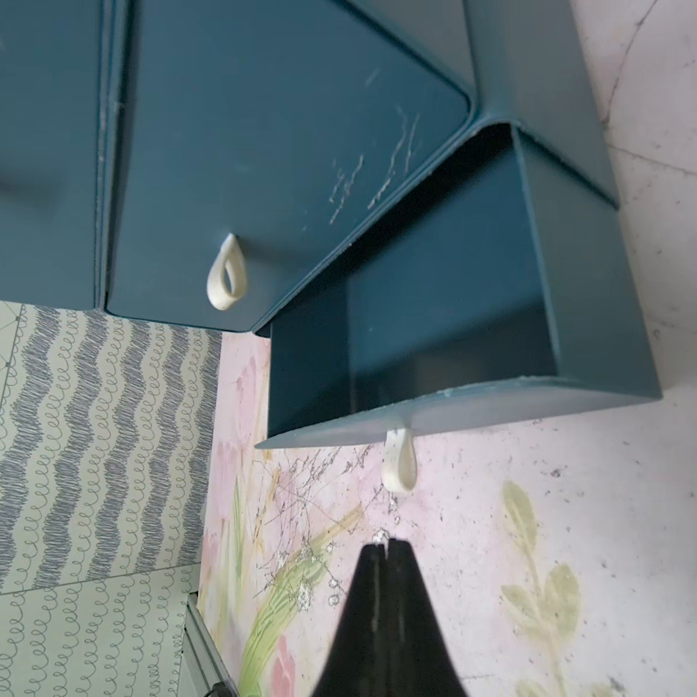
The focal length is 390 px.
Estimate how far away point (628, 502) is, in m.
0.13
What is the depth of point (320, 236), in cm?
14.0
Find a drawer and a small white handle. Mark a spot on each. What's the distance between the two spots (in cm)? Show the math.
Drawer: pixel (288, 119), depth ≈ 9.4 cm
Small white handle: pixel (230, 262), depth ≈ 13.8 cm
Offset in the image plane ≈ 3.9 cm
Depth offset = 13.8 − 9.4 = 4.4 cm
Distance = √(offset in the image plane² + depth offset²) = √(3.9² + 4.4²) = 5.9 cm
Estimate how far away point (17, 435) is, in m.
0.51
